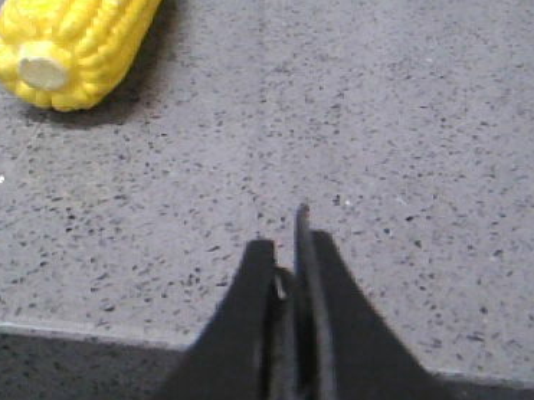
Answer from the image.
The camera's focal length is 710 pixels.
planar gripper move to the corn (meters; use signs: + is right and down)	-0.076, -0.006
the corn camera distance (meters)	0.247
